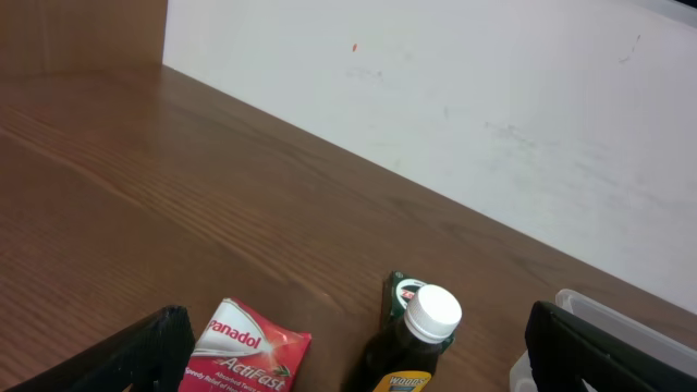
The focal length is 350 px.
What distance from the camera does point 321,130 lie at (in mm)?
634

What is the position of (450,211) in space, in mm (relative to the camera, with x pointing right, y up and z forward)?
(161, -24, 577)

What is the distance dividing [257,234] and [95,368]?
1.037ft

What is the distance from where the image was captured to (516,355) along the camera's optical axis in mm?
356

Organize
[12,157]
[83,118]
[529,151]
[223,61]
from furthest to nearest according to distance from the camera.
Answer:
[223,61]
[529,151]
[83,118]
[12,157]

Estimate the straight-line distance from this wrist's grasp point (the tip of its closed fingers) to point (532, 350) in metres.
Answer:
0.051

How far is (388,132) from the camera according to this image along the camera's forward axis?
1.964 ft

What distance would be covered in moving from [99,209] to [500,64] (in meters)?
0.528

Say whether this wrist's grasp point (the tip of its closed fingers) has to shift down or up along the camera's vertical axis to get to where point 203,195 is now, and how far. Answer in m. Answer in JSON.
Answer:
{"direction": "up", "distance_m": 0.035}

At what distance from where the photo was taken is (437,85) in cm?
54.6

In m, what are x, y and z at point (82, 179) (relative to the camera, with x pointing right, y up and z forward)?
(-0.270, 0.018, 0.351)

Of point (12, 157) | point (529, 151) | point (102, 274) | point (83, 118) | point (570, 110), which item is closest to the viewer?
point (102, 274)

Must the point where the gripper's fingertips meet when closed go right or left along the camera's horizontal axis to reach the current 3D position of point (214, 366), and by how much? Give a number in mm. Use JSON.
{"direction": "left", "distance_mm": 80}

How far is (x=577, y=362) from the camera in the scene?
7.5 centimetres

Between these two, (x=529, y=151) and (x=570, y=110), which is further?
(x=529, y=151)

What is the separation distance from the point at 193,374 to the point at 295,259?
169 mm

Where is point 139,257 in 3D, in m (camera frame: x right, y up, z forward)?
(-0.179, -0.051, 0.297)

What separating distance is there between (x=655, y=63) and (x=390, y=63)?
13.88 inches

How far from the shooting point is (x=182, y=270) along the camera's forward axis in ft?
0.990

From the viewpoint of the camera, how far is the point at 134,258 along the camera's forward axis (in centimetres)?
29.4

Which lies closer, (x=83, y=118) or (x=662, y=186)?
(x=83, y=118)

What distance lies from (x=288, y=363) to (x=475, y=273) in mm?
300

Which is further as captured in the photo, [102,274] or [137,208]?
[137,208]

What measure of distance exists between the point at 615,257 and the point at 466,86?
1.227ft

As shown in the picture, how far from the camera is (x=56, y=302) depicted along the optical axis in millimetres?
243

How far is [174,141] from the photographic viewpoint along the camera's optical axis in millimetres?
468

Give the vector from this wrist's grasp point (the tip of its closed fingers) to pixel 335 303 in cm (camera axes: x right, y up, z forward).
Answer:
(-1.3, -6.6, 23.6)
